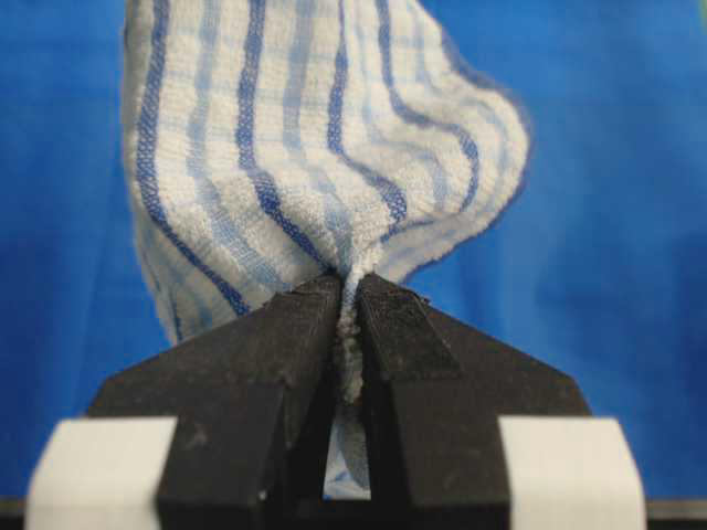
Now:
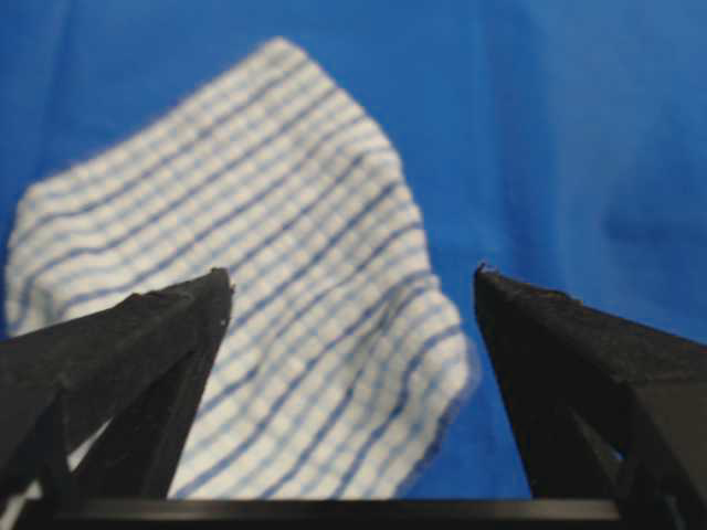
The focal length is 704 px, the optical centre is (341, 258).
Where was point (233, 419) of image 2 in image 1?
hidden
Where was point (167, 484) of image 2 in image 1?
on the gripper
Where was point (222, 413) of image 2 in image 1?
hidden
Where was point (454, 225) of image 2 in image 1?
hidden
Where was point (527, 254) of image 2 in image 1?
hidden
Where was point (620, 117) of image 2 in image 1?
[550, 232]
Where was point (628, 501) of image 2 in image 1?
on the gripper
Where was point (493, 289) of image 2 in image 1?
on the gripper
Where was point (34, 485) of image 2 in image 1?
on the gripper
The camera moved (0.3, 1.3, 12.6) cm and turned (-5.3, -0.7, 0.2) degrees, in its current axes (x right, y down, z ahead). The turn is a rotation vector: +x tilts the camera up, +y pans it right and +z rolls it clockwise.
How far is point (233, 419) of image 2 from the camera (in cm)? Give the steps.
Match in image 1: hidden, so can't triangulate
Depth by eye ≈ 36.7 cm
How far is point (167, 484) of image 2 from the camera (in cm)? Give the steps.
Match in image 1: it moves with the camera, so can't triangulate
Depth by eye ≈ 13.1 cm
